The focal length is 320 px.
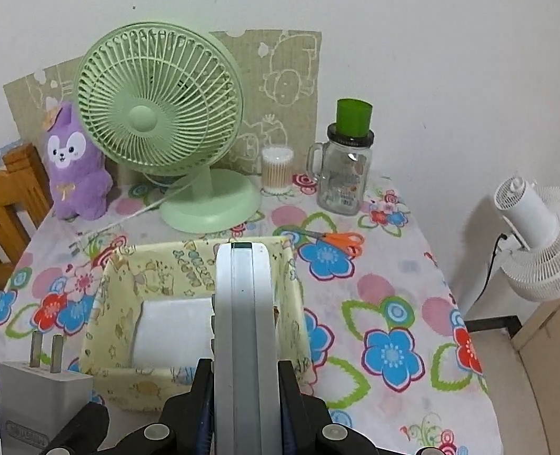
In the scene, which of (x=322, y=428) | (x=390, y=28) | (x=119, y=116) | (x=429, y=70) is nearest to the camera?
(x=322, y=428)

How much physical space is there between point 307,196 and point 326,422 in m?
0.511

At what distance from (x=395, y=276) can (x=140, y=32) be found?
1.441ft

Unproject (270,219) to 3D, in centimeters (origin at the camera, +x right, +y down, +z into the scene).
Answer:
(-1.5, -1.3, 52.1)

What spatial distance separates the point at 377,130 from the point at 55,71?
2.010ft

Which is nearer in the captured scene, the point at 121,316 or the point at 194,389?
the point at 194,389

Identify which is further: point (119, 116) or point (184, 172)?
point (184, 172)

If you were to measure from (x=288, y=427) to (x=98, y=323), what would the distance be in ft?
0.822

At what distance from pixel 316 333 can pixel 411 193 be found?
474 millimetres

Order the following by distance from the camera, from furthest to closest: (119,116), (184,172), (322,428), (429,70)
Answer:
(429,70) > (184,172) > (119,116) > (322,428)

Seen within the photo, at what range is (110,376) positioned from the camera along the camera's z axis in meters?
0.210

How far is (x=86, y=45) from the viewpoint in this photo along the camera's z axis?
0.424m

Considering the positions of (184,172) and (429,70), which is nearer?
(184,172)

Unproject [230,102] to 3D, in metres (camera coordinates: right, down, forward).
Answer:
(-0.052, -0.142, 0.344)

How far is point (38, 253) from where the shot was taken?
0.456 metres

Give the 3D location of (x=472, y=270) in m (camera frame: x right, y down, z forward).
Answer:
(0.610, 0.105, 0.890)

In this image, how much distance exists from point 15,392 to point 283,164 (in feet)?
1.636

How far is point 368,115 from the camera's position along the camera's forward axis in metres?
0.439

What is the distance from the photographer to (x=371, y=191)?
0.600 metres

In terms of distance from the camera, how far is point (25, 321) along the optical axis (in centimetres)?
34.7

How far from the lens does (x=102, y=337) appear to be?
0.255 meters

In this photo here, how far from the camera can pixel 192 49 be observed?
0.294 m

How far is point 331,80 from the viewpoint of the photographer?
0.534 meters
